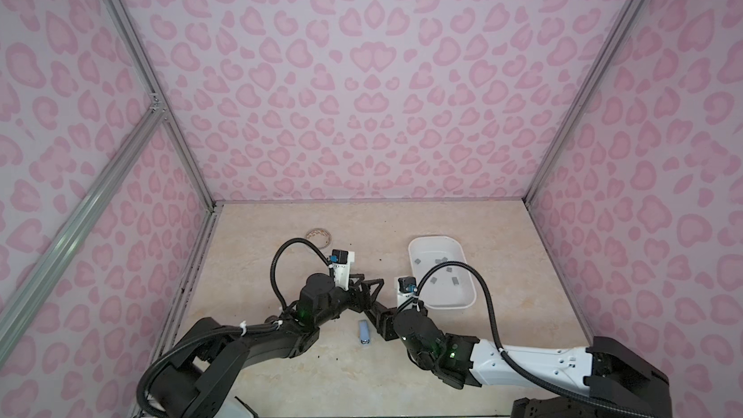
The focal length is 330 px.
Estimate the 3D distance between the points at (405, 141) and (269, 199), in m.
0.546
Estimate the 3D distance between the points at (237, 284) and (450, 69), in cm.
87.2
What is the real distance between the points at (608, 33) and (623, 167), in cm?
33.6
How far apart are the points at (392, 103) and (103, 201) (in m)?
0.771
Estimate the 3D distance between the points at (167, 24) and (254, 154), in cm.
40.5
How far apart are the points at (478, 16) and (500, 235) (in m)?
0.656
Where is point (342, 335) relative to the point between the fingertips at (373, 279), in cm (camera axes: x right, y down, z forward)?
-7.9, 16.1, 5.8
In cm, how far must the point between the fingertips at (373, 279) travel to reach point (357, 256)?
23.1
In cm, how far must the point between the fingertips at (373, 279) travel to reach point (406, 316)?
23.3
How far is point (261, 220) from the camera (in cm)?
119.4
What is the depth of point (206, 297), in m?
0.997
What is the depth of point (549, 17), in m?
0.820
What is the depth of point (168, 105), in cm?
96.1
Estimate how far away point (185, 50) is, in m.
0.866
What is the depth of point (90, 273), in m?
0.735
